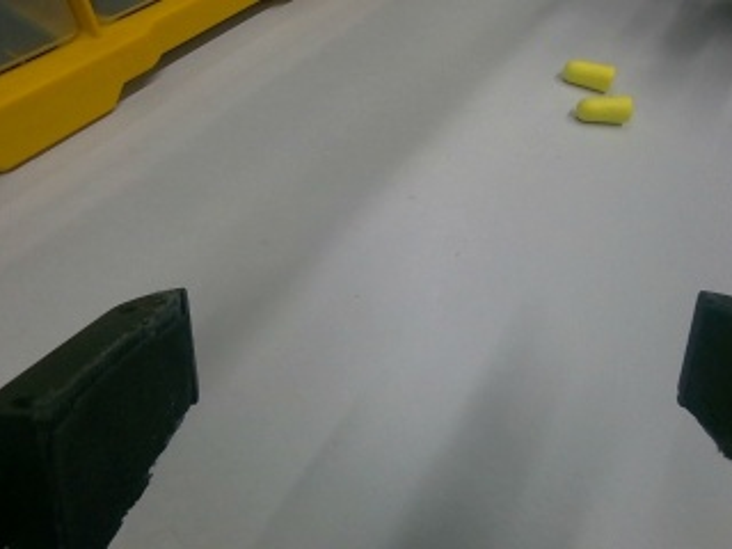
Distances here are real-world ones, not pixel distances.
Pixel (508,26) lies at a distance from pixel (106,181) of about 22.7 centimeters.
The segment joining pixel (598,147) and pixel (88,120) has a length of 21.9 centimeters.
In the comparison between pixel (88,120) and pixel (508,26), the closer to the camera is pixel (88,120).
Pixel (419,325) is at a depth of 16.2 centimeters.
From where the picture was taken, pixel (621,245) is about 18.7 centimeters away.
